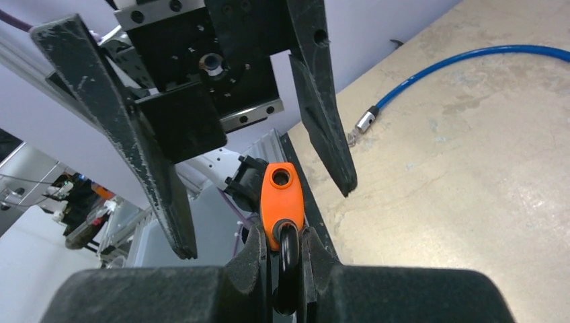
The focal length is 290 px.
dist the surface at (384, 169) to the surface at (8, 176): 117.5 centimeters
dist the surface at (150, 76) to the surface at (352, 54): 67.2 centimeters
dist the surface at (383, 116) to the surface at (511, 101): 22.0 centimeters
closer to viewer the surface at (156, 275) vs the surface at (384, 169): the surface at (156, 275)
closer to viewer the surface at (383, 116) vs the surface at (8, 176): the surface at (383, 116)
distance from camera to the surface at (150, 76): 17.1 centimeters
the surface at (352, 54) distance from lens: 75.2 centimeters
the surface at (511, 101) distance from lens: 45.9 centimeters
